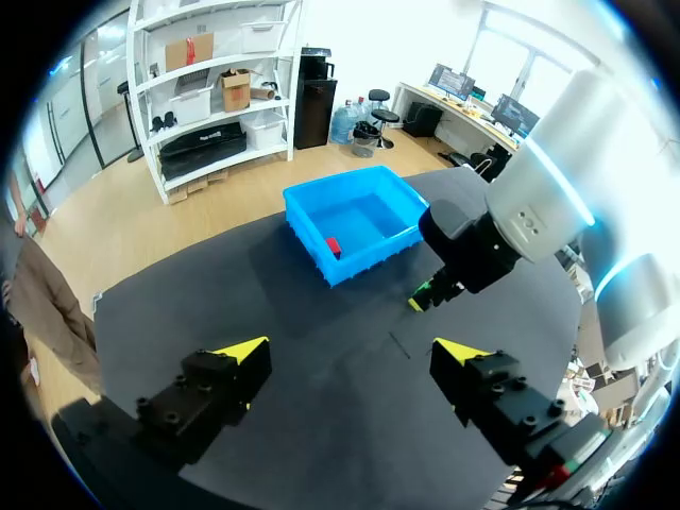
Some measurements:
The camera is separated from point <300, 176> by 64.6 inches.
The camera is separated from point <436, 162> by 89.9 inches.
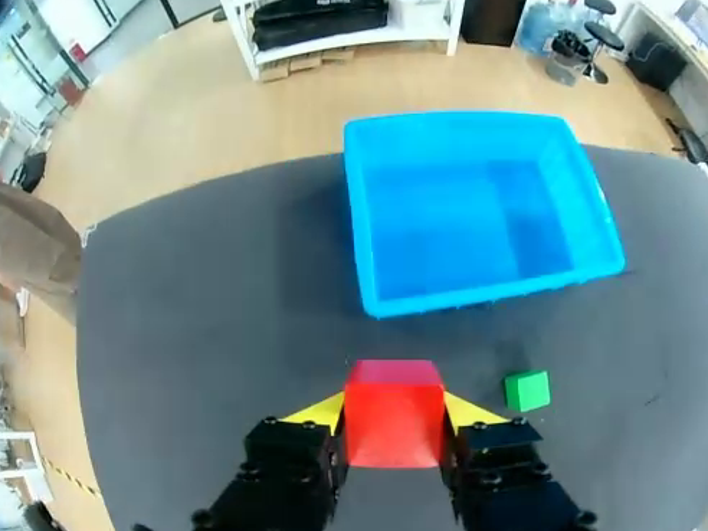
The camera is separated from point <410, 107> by 49.5 inches.
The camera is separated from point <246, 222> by 12.2 inches.
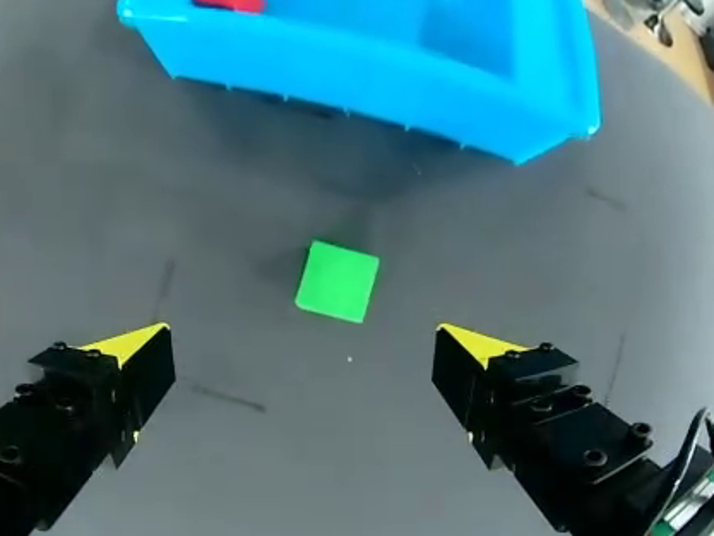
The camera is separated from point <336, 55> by 4.9 inches.
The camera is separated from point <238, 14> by 4.3 inches.
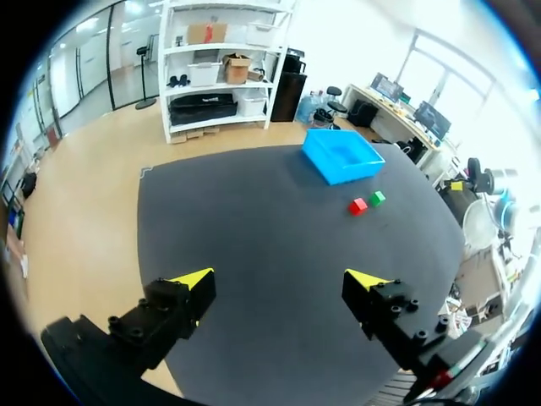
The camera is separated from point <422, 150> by 70.0 inches.
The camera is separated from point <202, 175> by 14.7 inches.
